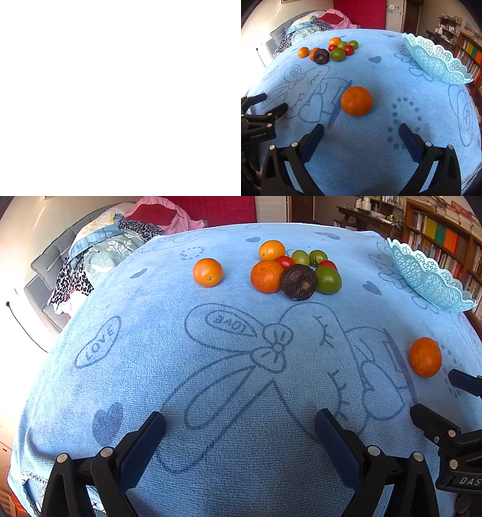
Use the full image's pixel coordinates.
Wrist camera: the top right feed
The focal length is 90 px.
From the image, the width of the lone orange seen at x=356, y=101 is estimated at 38 millimetres.
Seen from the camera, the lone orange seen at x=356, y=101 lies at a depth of 102 millimetres.
